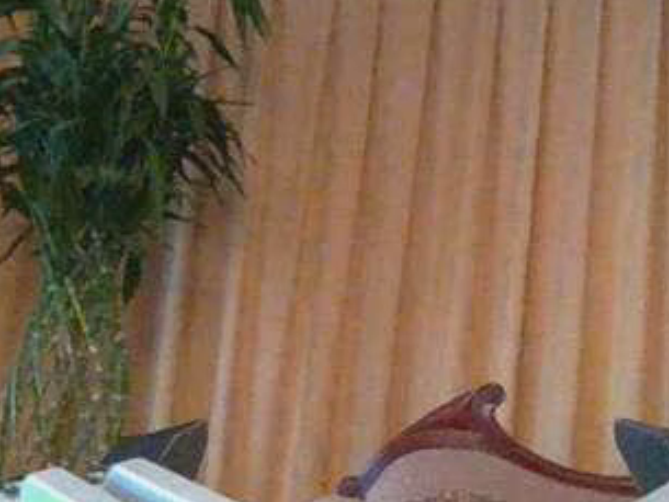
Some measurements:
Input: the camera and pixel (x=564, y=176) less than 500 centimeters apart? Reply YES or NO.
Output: YES
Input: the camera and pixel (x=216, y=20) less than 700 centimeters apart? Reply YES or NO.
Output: YES
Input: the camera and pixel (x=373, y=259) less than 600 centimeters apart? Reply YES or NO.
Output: YES
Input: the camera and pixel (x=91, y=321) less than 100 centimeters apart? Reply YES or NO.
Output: NO
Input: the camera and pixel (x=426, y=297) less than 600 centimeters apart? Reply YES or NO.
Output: YES
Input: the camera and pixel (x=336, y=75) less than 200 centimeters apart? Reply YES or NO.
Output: NO
